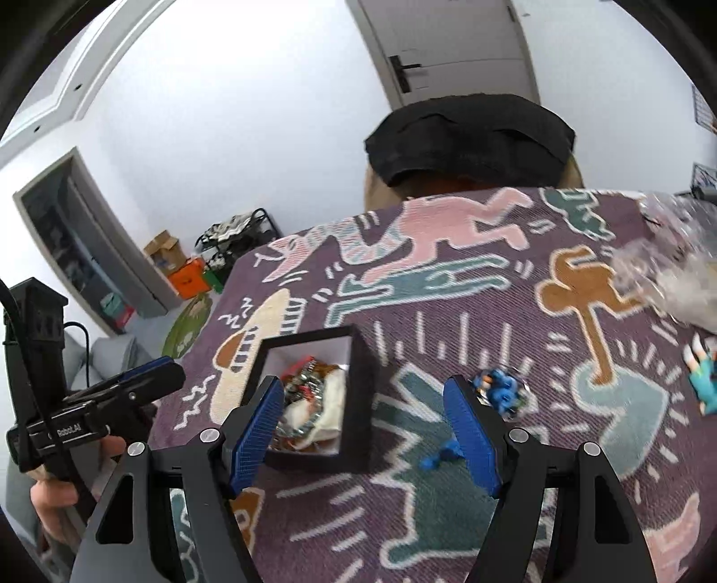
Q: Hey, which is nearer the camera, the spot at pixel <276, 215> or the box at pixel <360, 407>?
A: The box at pixel <360, 407> is closer.
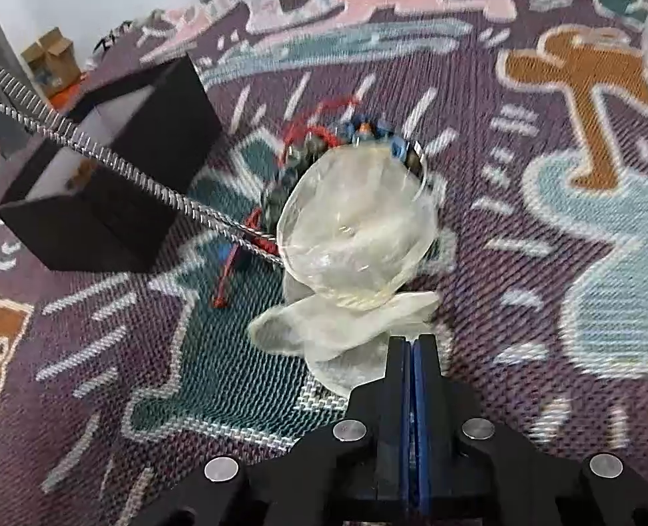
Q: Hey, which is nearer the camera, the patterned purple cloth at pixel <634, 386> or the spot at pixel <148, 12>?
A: The patterned purple cloth at pixel <634, 386> is closer.
